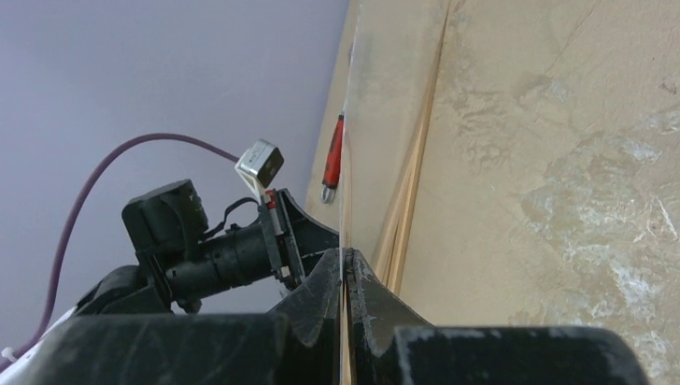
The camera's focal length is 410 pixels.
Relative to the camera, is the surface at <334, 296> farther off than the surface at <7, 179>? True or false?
false
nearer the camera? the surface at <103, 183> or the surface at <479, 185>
surface at <479, 185>
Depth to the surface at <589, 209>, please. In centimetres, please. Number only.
23.2
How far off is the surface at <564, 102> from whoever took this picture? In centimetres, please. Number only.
25.9
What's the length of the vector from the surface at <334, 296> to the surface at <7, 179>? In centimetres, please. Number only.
69.1
